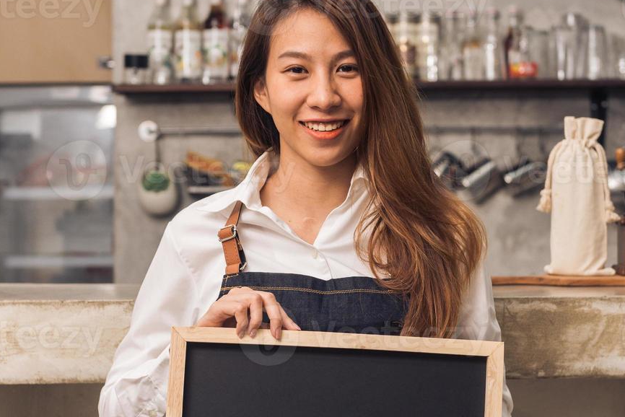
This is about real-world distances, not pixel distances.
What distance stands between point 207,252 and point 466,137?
2.70 meters

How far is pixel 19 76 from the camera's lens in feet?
13.0

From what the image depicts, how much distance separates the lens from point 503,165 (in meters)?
3.86

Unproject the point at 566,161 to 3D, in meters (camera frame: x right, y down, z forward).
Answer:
(0.51, -0.09, 1.86)

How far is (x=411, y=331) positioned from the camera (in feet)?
4.23

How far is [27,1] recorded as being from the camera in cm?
395

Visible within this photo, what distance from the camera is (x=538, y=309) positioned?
1.62 metres

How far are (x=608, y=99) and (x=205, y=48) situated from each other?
66.1 inches

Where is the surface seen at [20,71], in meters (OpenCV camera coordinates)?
(-1.24, -0.58, 3.96)

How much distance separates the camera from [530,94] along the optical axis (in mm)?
3859

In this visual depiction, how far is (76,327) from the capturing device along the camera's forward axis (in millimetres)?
1637

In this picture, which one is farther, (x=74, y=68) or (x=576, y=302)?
(x=74, y=68)

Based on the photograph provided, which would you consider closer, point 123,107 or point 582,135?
point 582,135

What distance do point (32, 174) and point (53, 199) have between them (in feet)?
0.46

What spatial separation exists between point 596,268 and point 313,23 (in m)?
0.89

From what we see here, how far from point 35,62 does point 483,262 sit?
3.07 metres

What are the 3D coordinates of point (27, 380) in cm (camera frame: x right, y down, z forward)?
(-50, 30, 163)

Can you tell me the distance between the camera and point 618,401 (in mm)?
1893

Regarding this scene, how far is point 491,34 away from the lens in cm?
379

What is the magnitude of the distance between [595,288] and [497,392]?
1.93 feet

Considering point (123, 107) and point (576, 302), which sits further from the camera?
point (123, 107)
